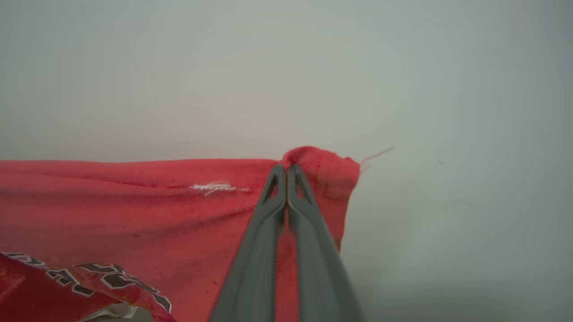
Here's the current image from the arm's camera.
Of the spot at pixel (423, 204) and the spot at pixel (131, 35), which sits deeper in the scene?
spot at pixel (423, 204)
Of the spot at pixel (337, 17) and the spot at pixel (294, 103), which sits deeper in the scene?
spot at pixel (294, 103)
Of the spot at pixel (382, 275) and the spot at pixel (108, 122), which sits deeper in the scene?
spot at pixel (382, 275)
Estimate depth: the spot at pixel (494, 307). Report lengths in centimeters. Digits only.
30.8
